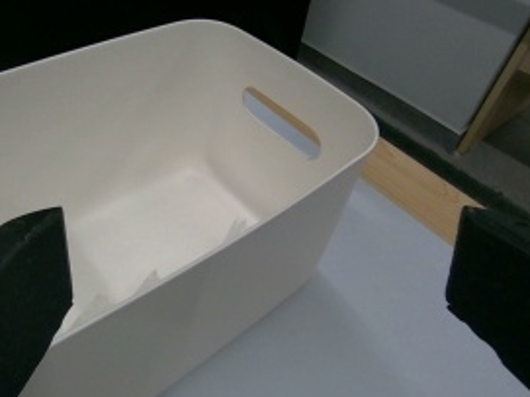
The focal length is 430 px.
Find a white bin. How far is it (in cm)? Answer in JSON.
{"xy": [118, 132], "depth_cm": 34.4}
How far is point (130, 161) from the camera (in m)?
0.369
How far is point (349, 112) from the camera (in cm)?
26.0
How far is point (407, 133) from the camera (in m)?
1.461
